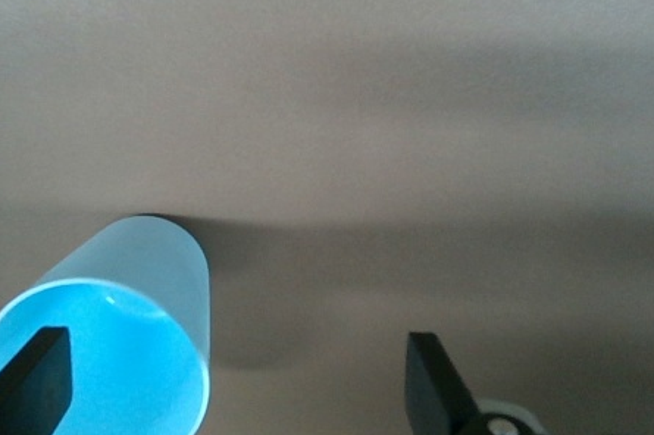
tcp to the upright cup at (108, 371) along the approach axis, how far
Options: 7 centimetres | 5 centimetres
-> 7 centimetres
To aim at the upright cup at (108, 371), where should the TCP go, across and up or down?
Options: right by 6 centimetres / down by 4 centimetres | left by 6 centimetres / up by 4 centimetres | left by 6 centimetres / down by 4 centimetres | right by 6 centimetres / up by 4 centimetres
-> left by 6 centimetres / down by 4 centimetres
